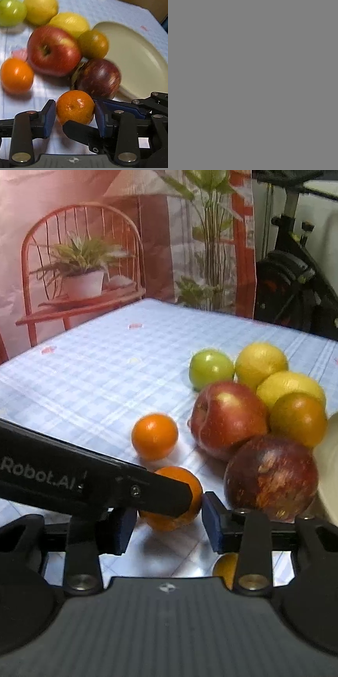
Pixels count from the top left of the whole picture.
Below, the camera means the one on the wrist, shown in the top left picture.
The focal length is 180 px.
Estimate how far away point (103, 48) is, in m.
0.241
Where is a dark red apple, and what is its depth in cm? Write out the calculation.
Location: (98, 78)
Opposite edges: (80, 69), (119, 87)
Size in pixels = sqrt((119 - 80)^2 + (87 - 69)^2) = 43 px
Actual size: about 5.1 cm
Distance from the camera = focal length * actual size / size in pixels = 180 * 5.1 / 43 = 21.3 cm
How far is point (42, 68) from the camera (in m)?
0.215
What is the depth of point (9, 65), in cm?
18.3
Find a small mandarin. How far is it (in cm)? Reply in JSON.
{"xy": [75, 107], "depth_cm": 15.2}
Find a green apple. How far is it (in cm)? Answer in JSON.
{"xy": [10, 12], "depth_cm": 23.5}
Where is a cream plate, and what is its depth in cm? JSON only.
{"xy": [140, 55], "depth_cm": 37.5}
